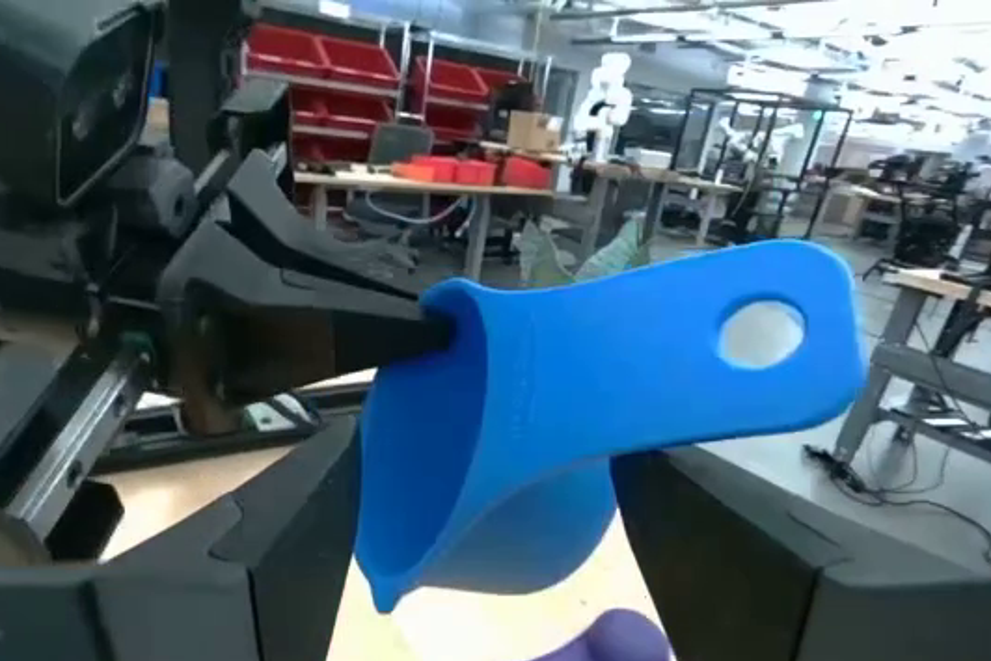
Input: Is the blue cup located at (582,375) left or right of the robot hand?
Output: Right.
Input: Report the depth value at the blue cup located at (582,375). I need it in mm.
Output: 101 mm.
